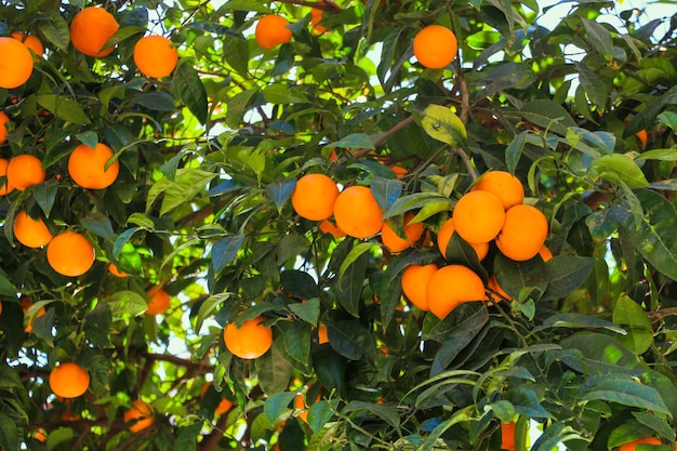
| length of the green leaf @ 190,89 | 0.10 m |
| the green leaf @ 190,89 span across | 0.05 m |
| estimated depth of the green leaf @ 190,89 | 2.18 m |
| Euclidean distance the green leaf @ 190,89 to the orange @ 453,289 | 0.64 m |
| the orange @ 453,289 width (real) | 0.07 m |
